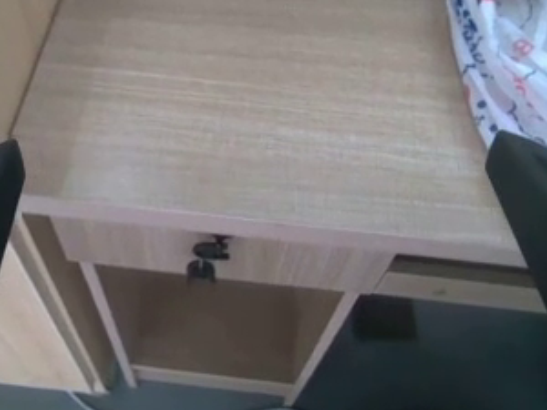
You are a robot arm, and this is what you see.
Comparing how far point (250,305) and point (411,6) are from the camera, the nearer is point (411,6).
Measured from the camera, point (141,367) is 37.0 inches away.
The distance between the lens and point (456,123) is 19.8 inches.
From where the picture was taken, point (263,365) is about 38.1 inches away.
